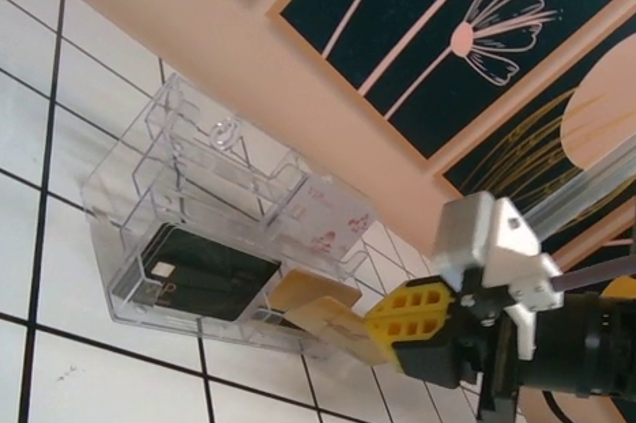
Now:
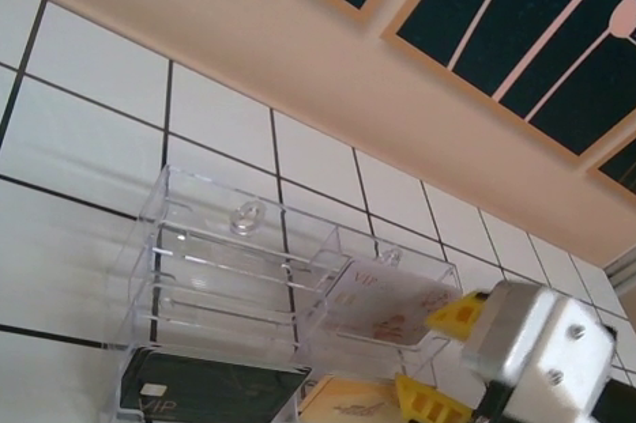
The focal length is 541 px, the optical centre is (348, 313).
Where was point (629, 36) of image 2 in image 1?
[466, 56]
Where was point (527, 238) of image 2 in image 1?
[384, 229]
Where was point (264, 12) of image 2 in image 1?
out of view
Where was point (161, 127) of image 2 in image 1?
[55, 30]
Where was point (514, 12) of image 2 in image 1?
[378, 16]
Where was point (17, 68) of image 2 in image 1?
out of view
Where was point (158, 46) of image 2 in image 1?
out of view
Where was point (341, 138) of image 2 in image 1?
[224, 102]
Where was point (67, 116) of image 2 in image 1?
out of view
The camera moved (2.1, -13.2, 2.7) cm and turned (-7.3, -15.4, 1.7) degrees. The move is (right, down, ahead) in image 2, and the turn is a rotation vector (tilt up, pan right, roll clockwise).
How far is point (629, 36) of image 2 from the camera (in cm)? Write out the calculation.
Match in image 1: (466, 56)
Lens distortion: small
With the camera's turn undone = (466, 56) rotated by (7.3, 15.4, -1.7) degrees = (639, -75)
Disparity in y = -75 - 36 = -111 px
Pixels from centre = -75 - 313 = -388 px
Depth = (focal length * move down - pixels from centre * move ahead) / disparity = (541 * (-13.2) - (-388) * 2.7) / (-111) = (-7141.2 - (-1047.6)) / (-111) = -6093.6 / (-111) = 54.9 cm
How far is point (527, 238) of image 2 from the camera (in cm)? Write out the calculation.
Match in image 1: (384, 229)
Lens distortion: small
With the camera's turn undone = (384, 229) rotated by (7.3, 15.4, -1.7) degrees = (536, 146)
Disparity in y = 146 - 238 = -92 px
Pixels from centre = 146 - 313 = -167 px
Depth = (focal length * move down - pixels from centre * move ahead) / disparity = (541 * (-13.2) - (-167) * 2.7) / (-92) = (-7141.2 - (-450.9)) / (-92) = -6690.3 / (-92) = 72.7 cm
